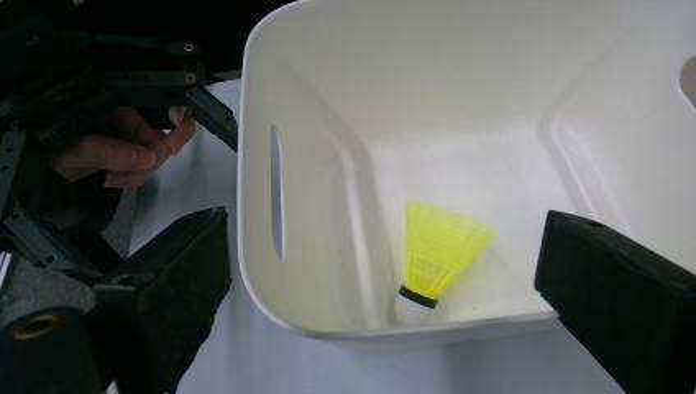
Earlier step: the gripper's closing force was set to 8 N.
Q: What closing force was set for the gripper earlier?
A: The closing force was set to 8 N.
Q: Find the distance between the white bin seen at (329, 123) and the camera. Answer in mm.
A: 285
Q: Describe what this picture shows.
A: A yellow shuttlecock lies in a white plastic bin, with black gripper jaws at either side and a person's hand in a dark device at the left.
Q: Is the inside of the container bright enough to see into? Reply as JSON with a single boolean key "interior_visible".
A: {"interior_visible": true}
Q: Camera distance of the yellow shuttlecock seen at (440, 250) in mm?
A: 256
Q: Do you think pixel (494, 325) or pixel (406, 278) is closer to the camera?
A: pixel (494, 325)
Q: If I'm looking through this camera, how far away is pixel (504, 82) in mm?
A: 280
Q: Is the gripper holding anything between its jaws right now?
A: No, the jaws are open.
